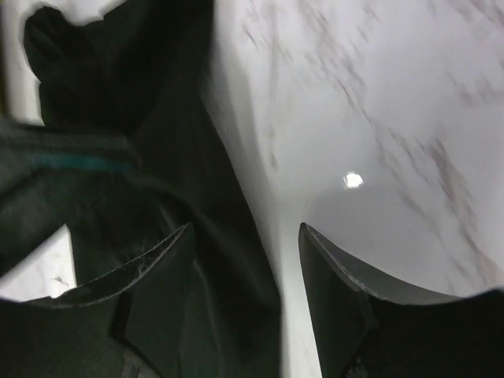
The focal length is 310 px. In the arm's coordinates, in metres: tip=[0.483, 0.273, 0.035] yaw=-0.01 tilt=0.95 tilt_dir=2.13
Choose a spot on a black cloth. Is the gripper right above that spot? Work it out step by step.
Black cloth: at (123, 74)
Where the gripper would land: (269, 225)
Gap right in the picture ~ -0.111 m
Gap up in the picture ~ 0.093 m
Picture right, in the arm's axes = (cos(yaw), sin(yaw)) = (cos(-0.01), sin(-0.01)) = (1.000, -0.010)
Picture up, in the arm's axes = (-sin(yaw), cos(yaw)) = (0.010, 1.000)
Move = gap right * picture right + gap up * picture up = -0.111 * (1.000, -0.010) + 0.093 * (0.010, 1.000) = (-0.110, 0.094) m
Target = tip + move = (0.483, 0.273) + (-0.110, 0.094) = (0.373, 0.367) m
Length of the move = sqrt((-0.110)**2 + 0.094**2) = 0.145 m
Lined up (within 0.02 m)? 0.145 >= 0.02, so no
